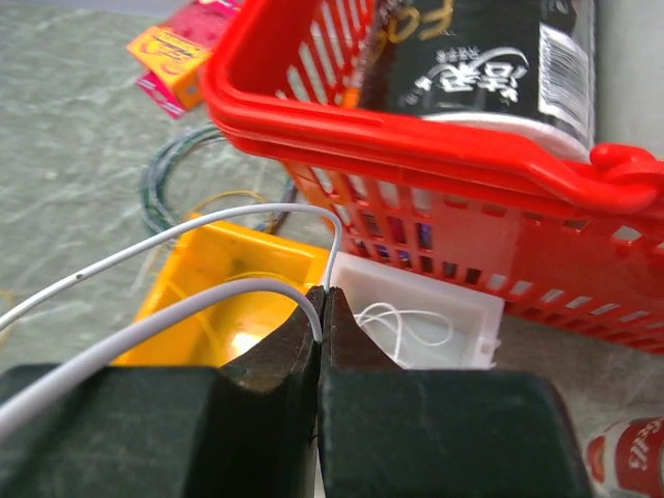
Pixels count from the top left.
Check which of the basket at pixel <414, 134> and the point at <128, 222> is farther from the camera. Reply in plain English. Looks like the point at <128, 222>.
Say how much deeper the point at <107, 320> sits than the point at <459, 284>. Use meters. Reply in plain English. About 0.111 metres.
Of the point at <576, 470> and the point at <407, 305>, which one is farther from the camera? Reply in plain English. The farther one is the point at <407, 305>.
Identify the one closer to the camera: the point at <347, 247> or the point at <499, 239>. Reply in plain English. The point at <499, 239> is closer to the camera.
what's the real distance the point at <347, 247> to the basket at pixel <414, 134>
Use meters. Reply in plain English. It comes to 0.165 metres.
